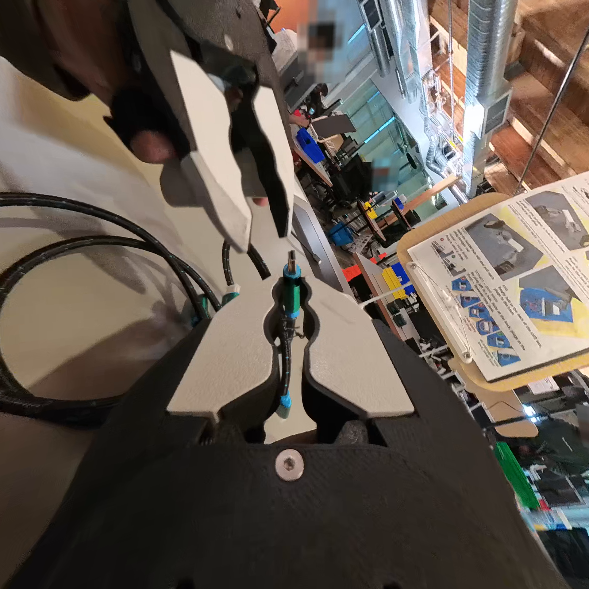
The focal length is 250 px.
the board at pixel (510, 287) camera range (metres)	0.445
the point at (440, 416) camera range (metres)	0.062
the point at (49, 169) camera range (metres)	0.186
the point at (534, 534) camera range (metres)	1.340
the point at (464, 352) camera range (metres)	0.443
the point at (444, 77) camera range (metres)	4.973
